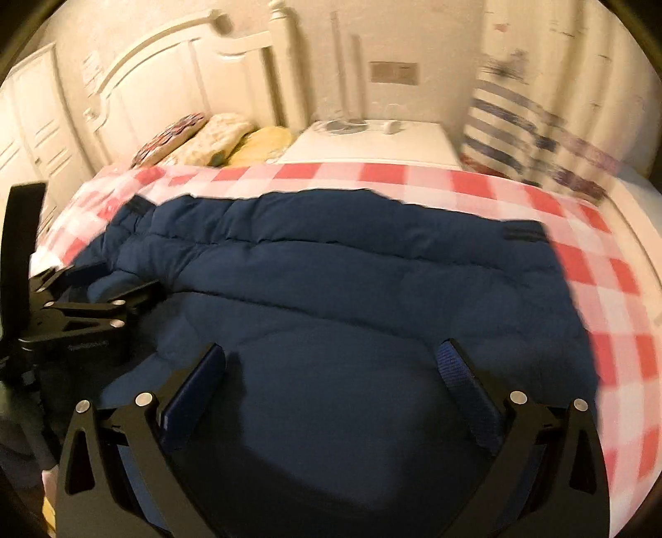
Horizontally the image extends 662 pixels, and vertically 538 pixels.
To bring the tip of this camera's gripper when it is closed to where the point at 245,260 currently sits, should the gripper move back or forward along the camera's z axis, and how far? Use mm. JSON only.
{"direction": "forward", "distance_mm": 24}

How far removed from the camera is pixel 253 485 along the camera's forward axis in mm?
69

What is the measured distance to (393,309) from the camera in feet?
0.416

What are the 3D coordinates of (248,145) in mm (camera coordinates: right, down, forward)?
(-308, -466, 813)

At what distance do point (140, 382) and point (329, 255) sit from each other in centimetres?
13.1

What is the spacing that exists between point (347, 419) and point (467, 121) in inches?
31.35

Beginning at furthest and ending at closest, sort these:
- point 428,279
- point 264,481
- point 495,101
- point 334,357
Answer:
point 495,101 → point 428,279 → point 334,357 → point 264,481

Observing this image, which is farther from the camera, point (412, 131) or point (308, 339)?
point (412, 131)

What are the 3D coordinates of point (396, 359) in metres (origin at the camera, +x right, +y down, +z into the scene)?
(0.029, 0.039, 0.109)

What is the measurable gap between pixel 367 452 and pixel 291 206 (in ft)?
0.486

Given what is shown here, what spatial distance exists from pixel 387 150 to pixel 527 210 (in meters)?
0.520

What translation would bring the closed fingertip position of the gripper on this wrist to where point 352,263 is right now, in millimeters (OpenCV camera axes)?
(10, -42, 13)

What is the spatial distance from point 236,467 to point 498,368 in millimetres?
121

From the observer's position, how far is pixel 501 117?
47.0 cm

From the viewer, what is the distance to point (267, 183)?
0.317 meters

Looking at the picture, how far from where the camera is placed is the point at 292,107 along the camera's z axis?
2.719ft

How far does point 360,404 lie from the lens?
0.094 metres

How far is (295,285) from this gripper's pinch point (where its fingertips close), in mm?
38

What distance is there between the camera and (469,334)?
11.3 centimetres

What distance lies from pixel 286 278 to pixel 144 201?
0.262m

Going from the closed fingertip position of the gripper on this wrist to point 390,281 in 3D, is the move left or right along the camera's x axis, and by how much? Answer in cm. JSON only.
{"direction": "right", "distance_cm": 3.0}

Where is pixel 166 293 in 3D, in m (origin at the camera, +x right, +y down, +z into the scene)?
(-0.126, 0.015, 0.164)

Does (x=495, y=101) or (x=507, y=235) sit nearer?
(x=507, y=235)

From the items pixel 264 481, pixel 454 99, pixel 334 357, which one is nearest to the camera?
pixel 264 481

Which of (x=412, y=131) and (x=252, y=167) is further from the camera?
(x=412, y=131)

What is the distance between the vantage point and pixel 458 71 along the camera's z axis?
62.2 centimetres

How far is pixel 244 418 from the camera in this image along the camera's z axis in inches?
3.57
